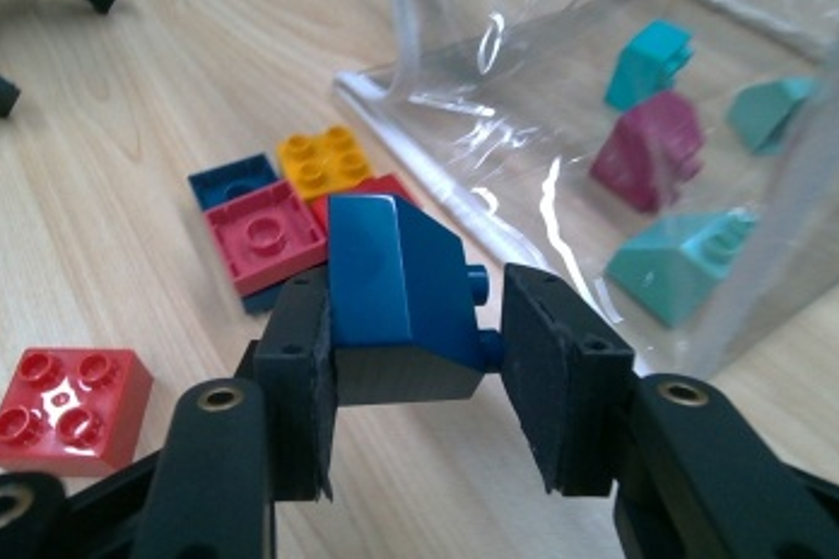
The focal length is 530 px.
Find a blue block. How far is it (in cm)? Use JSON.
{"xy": [220, 184], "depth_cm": 20.5}
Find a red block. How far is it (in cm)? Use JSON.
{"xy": [63, 432], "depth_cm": 13.5}
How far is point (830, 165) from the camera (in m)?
0.103
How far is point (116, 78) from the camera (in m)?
0.257
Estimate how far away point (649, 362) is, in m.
0.173
